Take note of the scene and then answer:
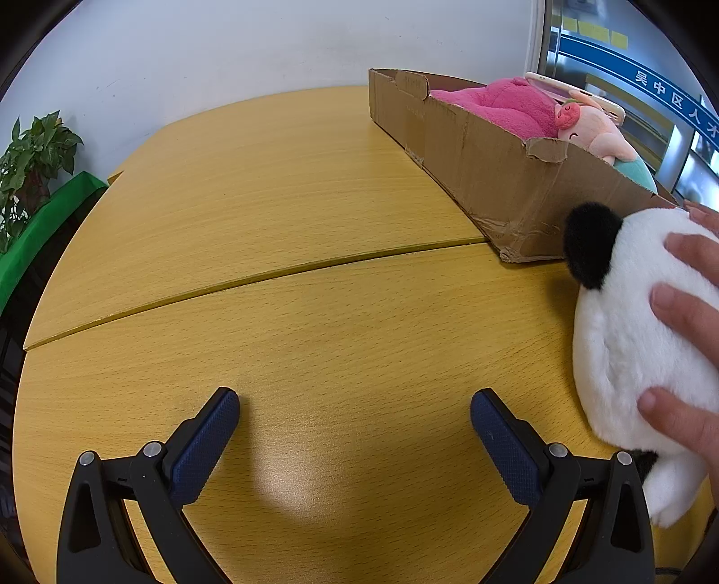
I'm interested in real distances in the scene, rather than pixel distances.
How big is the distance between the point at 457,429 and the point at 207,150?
0.431 metres

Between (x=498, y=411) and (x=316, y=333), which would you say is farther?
(x=316, y=333)

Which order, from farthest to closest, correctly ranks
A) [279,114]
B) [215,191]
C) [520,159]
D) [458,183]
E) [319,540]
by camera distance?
1. [279,114]
2. [215,191]
3. [458,183]
4. [520,159]
5. [319,540]

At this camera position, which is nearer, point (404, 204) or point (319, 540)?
point (319, 540)

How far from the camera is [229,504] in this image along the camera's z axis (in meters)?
0.086

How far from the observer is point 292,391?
118mm

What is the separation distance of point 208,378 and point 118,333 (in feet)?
0.286

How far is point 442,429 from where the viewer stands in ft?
0.354

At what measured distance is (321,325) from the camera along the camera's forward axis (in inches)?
5.47

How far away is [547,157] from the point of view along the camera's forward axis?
105mm

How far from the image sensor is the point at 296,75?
58.5 centimetres

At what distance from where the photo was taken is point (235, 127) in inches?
14.71

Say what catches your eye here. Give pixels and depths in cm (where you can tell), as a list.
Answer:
- pink plush (499, 105)
- cardboard box (489, 162): 14.1 cm
- white panda plush (629, 324)
- pink-and-teal plush (602, 139)

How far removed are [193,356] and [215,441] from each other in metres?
0.061

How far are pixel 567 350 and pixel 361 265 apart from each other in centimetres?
13.8

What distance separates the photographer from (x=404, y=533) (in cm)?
8.1

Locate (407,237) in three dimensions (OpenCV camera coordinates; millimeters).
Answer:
(35, -48, 177)

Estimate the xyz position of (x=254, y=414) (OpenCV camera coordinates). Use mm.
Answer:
(-45, 48, 111)
